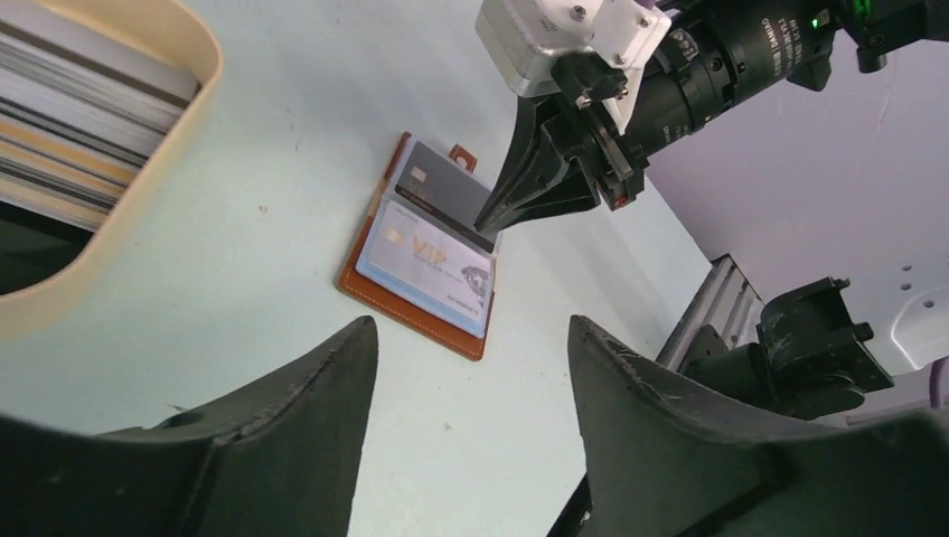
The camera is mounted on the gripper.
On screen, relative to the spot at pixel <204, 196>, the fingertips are lower.
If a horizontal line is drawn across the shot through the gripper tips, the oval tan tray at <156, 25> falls above it.
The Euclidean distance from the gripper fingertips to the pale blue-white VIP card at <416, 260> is 16.6 cm.
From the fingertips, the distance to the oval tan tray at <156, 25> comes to 24.6 cm.
